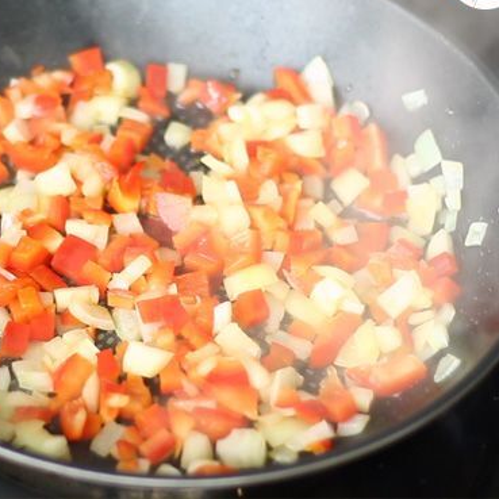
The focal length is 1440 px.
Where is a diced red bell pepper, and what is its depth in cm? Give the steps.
Position in the image: (390, 375)
Opposite edges: (352, 380), (426, 368)
Span in the image = √((426 - 352)² + (380 - 368)²) = 75 px
Real span ≈ 2.6 cm
Depth = focal length · real span / span in the image = 1440 · 2.6 / 75 = 49.9 cm
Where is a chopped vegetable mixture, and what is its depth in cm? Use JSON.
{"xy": [173, 269], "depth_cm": 52.1}
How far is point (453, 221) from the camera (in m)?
0.534
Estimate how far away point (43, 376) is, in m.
0.490
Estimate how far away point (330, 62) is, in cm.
57.7
